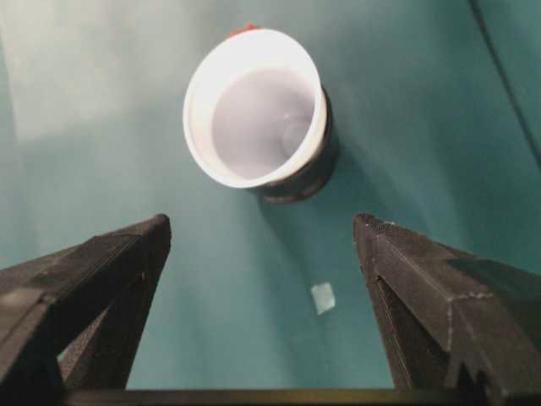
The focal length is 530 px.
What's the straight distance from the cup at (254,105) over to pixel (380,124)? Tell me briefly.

approx 0.088 m

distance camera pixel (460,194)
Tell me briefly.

Approximately 0.334 m.

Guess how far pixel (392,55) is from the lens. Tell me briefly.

It's about 0.361 m away.

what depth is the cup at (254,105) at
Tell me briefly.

Its depth is about 0.323 m.

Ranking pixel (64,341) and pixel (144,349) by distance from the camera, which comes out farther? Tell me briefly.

Pixel (144,349) is farther.

